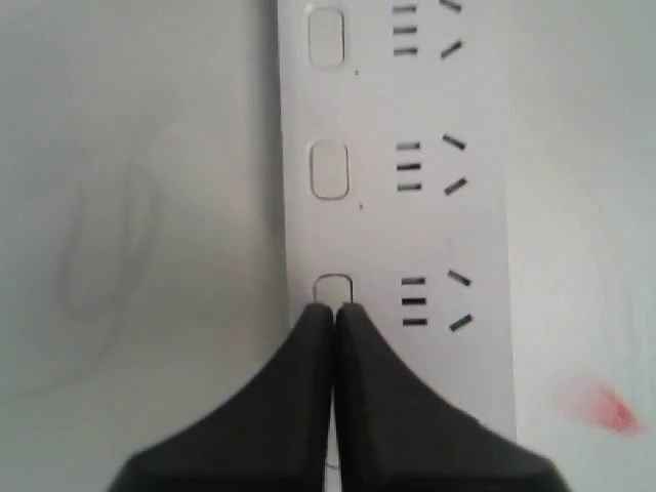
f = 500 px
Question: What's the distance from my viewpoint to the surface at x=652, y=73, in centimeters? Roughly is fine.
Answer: approx. 18 centimeters

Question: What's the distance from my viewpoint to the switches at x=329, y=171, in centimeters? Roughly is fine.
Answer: approx. 16 centimeters

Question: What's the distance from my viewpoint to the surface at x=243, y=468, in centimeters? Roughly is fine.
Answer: approx. 5 centimeters

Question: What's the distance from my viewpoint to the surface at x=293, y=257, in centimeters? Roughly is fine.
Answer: approx. 16 centimeters

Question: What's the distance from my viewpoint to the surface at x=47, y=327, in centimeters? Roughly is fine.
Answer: approx. 20 centimeters

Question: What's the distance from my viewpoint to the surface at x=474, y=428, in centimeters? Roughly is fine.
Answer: approx. 7 centimeters

